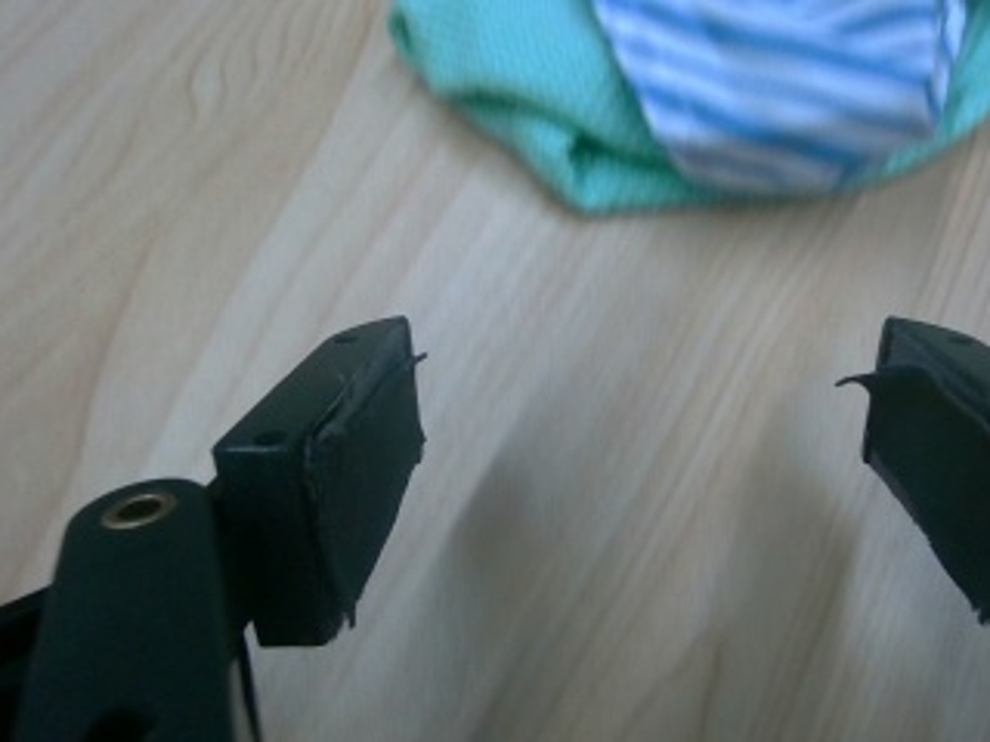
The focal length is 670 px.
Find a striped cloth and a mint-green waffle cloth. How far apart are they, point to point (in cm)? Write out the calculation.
Striped cloth: at (790, 88), depth ≈ 11.9 cm
Mint-green waffle cloth: at (512, 60), depth ≈ 13.2 cm
Offset across the image ≈ 5.2 cm
Depth offset = 13.2 - 11.9 = 1.3 cm
Total distance = sqrt(offset across the image^2 + depth offset^2) = sqrt(5.2^2 + 1.3^2) = 5.4 cm
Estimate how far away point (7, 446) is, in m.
0.12
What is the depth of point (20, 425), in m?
0.12
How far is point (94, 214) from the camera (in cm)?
14.4
